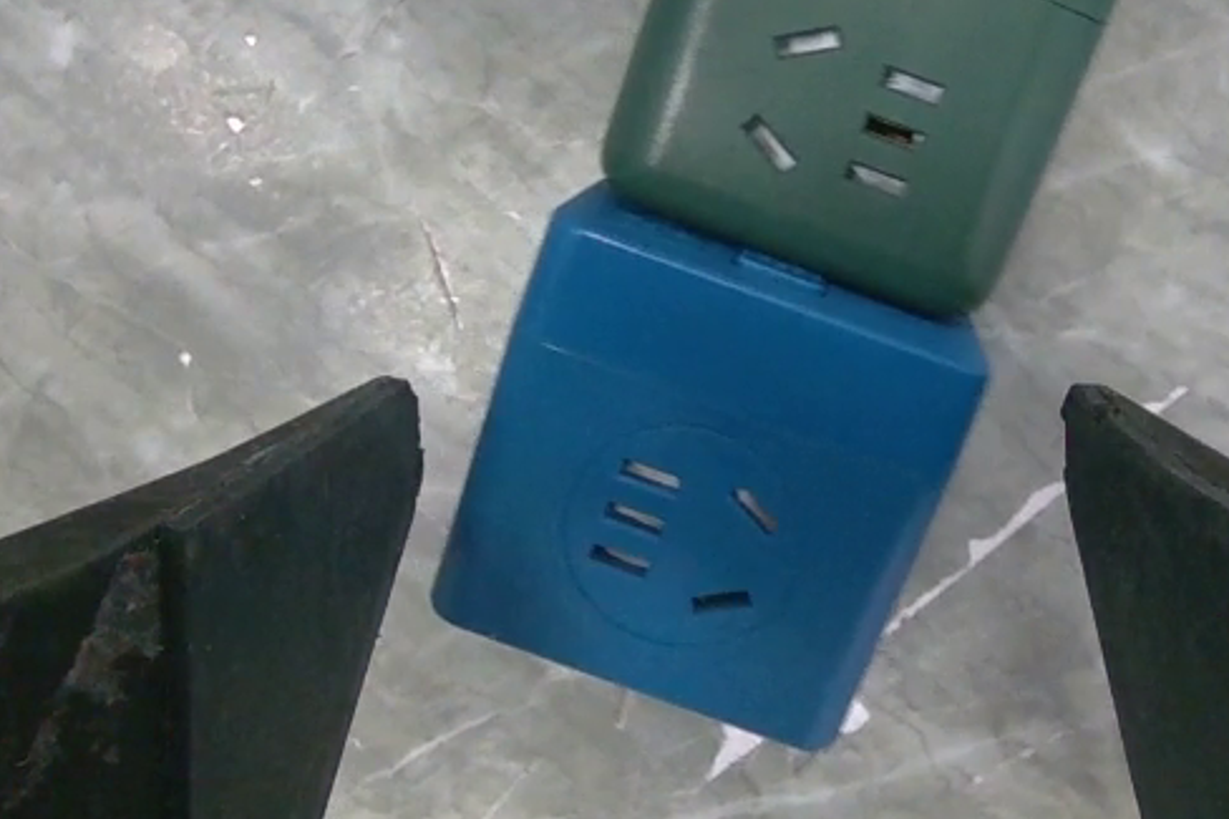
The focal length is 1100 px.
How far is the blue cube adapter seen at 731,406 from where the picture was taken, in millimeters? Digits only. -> 136
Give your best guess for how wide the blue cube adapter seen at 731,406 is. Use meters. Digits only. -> 0.057
